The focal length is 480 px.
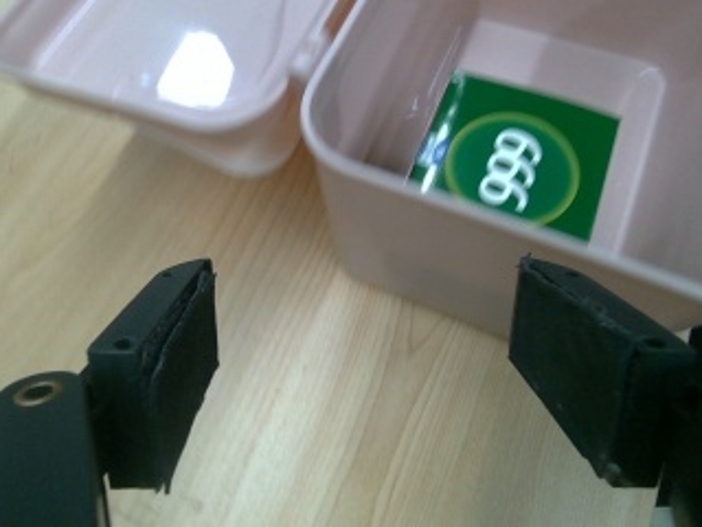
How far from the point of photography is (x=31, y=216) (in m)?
0.285

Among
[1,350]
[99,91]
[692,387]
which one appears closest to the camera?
[692,387]

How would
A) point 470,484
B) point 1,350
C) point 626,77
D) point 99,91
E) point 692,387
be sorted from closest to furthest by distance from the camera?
point 692,387
point 99,91
point 470,484
point 1,350
point 626,77

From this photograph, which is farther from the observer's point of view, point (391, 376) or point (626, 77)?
point (626, 77)

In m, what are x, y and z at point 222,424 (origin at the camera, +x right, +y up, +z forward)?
(-0.067, -0.083, 0.241)

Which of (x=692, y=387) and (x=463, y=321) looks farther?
(x=463, y=321)

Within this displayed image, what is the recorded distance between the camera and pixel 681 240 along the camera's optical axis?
0.234m

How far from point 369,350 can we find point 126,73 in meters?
0.177

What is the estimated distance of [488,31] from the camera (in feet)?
1.058

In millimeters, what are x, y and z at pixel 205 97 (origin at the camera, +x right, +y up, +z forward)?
(-62, 71, 197)

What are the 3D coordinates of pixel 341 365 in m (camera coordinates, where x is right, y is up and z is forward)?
(-0.006, -0.054, 0.250)

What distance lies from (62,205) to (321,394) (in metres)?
0.202

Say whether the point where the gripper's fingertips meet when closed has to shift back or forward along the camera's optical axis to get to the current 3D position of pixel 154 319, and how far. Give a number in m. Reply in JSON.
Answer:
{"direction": "back", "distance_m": 0.041}

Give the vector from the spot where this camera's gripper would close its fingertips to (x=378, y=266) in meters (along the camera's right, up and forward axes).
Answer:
(0.011, 0.005, 0.116)

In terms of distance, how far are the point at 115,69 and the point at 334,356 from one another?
174mm

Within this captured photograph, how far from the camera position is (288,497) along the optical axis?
228 millimetres

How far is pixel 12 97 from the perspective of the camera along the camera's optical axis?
0.319m

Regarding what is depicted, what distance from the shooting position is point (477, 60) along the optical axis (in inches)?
12.38

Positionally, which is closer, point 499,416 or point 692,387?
point 692,387

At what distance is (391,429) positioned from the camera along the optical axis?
9.39 inches

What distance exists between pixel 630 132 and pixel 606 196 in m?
0.048

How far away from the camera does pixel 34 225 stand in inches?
11.13

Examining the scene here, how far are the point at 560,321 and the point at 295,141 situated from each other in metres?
0.142

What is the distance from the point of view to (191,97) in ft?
0.648

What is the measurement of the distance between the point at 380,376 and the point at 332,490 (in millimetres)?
60

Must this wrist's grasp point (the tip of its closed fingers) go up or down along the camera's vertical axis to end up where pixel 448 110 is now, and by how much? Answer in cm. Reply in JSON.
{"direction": "up", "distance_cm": 7.4}

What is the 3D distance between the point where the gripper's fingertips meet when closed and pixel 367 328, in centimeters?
14.6
